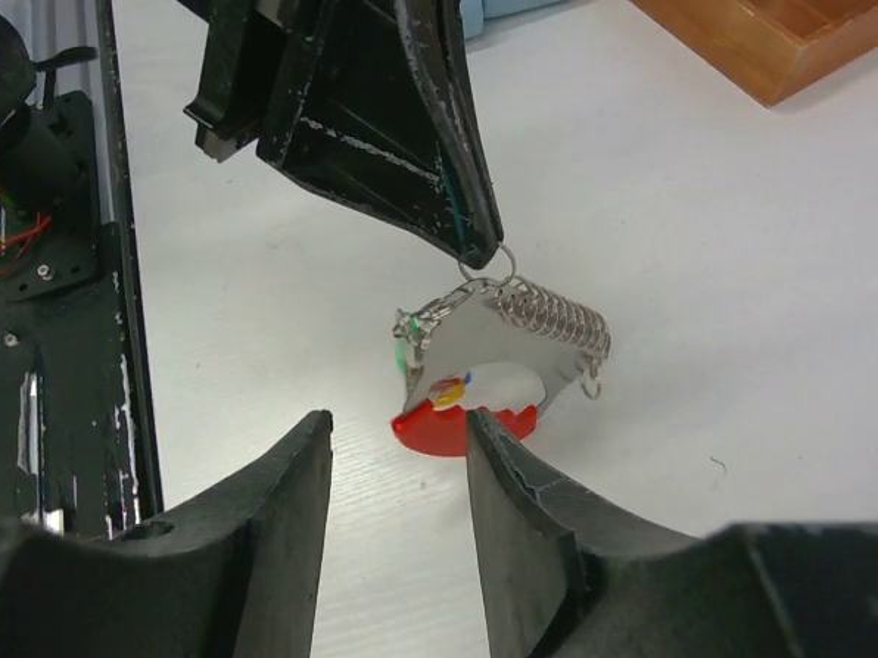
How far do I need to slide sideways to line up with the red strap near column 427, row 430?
1.1 centimetres right.
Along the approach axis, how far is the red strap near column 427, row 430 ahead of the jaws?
About 5.1 centimetres.
